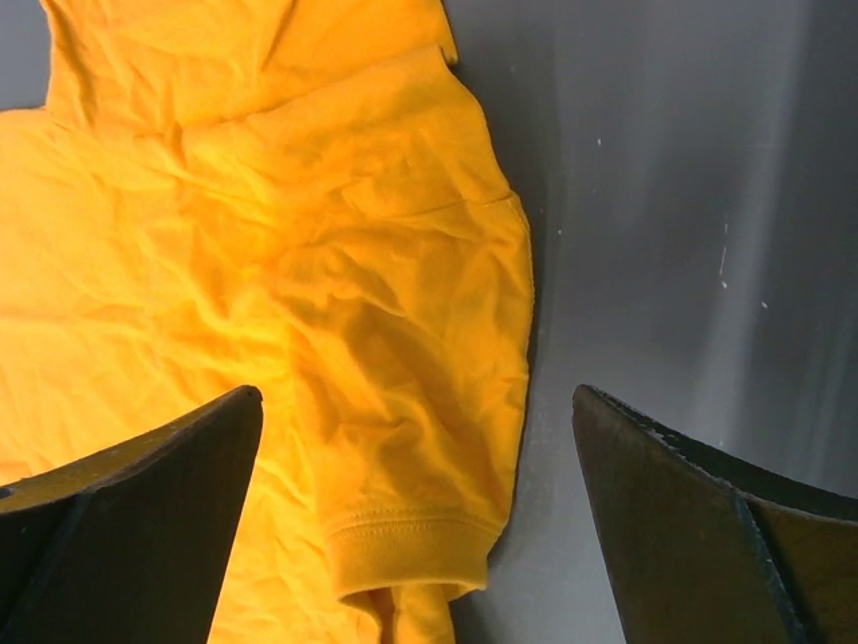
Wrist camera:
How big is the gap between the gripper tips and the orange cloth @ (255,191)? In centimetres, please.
10.2 cm
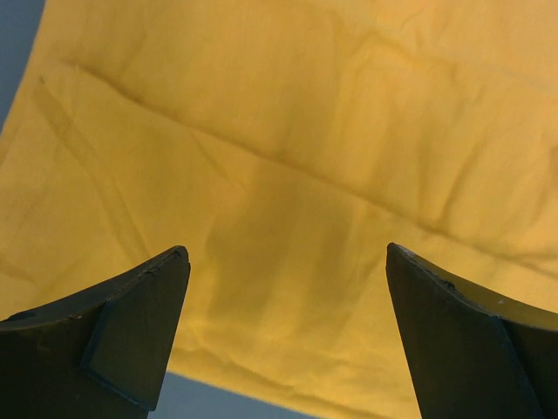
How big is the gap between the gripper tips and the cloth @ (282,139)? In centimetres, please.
6.6 cm
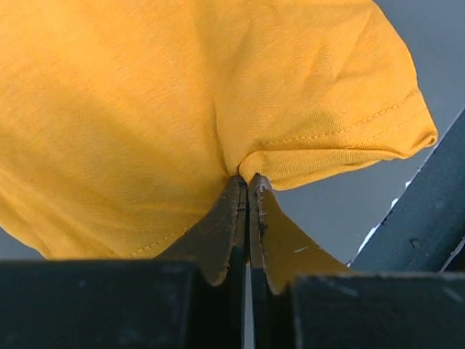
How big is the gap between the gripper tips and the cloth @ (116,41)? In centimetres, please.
6.7 cm
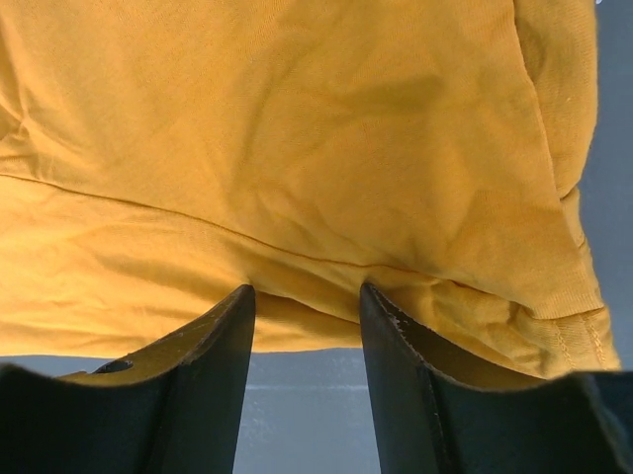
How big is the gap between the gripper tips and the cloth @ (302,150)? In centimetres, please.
5.5 cm
